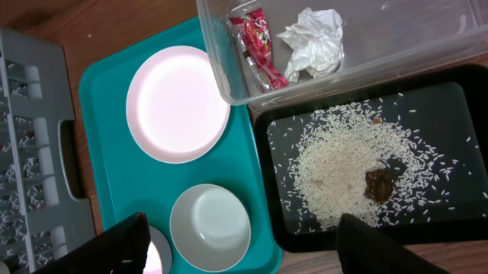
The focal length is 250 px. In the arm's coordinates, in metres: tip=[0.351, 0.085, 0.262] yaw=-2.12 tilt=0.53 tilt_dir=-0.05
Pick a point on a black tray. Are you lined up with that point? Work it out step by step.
Black tray: at (458, 227)
Going straight down, the gripper lands at: (293, 165)
Gap right in the picture ≈ 0.193 m
Gap up in the picture ≈ -0.067 m
Picture right, in the arm's axes = (cos(yaw), sin(yaw)) = (cos(-2.12), sin(-2.12)) = (-0.522, -0.853)
Picture up, in the arm's axes = (-sin(yaw), cos(yaw)) = (0.853, -0.522)
Move = gap right × picture right + gap up × picture up = 0.193 × (-0.522, -0.853) + (-0.067) × (0.853, -0.522) = (-0.158, -0.130) m
Target = tip + move = (0.351, 0.085) + (-0.158, -0.130) = (0.193, -0.045) m
Length of the move = √((-0.158)² + (-0.130)²) = 0.205 m
Lined up (within 0.02 m)? 0.205 ≥ 0.02, so no
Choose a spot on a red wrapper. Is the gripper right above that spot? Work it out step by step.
Red wrapper: at (252, 23)
Going straight down, the gripper lands at: (293, 165)
Gap right in the picture ≈ -0.056 m
Gap up in the picture ≈ 0.203 m
Picture right, in the arm's axes = (cos(yaw), sin(yaw)) = (cos(-2.12), sin(-2.12)) = (-0.522, -0.853)
Picture up, in the arm's axes = (-sin(yaw), cos(yaw)) = (0.853, -0.522)
Move = gap right × picture right + gap up × picture up = -0.056 × (-0.522, -0.853) + 0.203 × (0.853, -0.522) = (0.202, -0.058) m
Target = tip + move = (0.351, 0.085) + (0.202, -0.058) = (0.553, 0.027) m
Length of the move = √(0.202² + (-0.058)²) = 0.210 m
Lined up (within 0.02 m)? 0.210 ≥ 0.02, so no
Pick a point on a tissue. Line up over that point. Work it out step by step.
Tissue: at (313, 36)
Going straight down, the gripper lands at: (293, 165)
Gap right in the picture ≈ 0.028 m
Gap up in the picture ≈ 0.161 m
Picture right, in the arm's axes = (cos(yaw), sin(yaw)) = (cos(-2.12), sin(-2.12)) = (-0.522, -0.853)
Picture up, in the arm's axes = (-sin(yaw), cos(yaw)) = (0.853, -0.522)
Move = gap right × picture right + gap up × picture up = 0.028 × (-0.522, -0.853) + 0.161 × (0.853, -0.522) = (0.123, -0.108) m
Target = tip + move = (0.351, 0.085) + (0.123, -0.108) = (0.474, -0.023) m
Length of the move = √(0.123² + (-0.108)²) = 0.164 m
Already lined up (within 0.02 m)? 0.164 ≥ 0.02, so no
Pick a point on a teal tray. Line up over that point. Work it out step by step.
Teal tray: at (141, 183)
Going straight down, the gripper lands at: (293, 165)
Gap right in the picture ≈ -0.259 m
Gap up in the picture ≈ -0.038 m
Picture right, in the arm's axes = (cos(yaw), sin(yaw)) = (cos(-2.12), sin(-2.12)) = (-0.522, -0.853)
Picture up, in the arm's axes = (-sin(yaw), cos(yaw)) = (0.853, -0.522)
Move = gap right × picture right + gap up × picture up = -0.259 × (-0.522, -0.853) + (-0.038) × (0.853, -0.522) = (0.103, 0.241) m
Target = tip + move = (0.351, 0.085) + (0.103, 0.241) = (0.454, 0.326) m
Length of the move = √(0.103² + 0.241²) = 0.262 m
Already lined up (within 0.02 m)? 0.262 ≥ 0.02, so no
